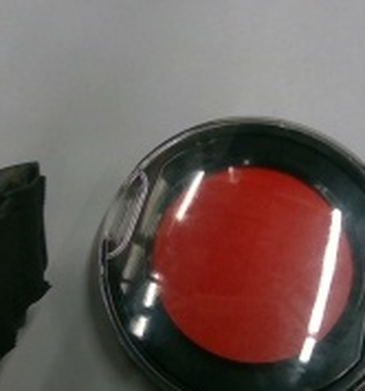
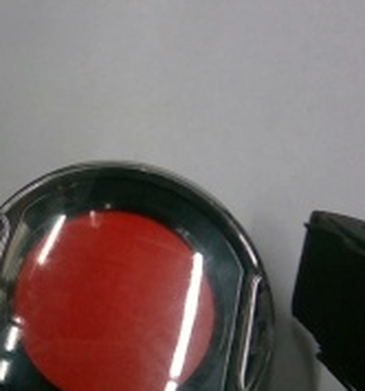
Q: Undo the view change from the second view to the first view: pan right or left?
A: right
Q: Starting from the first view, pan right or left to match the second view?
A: right
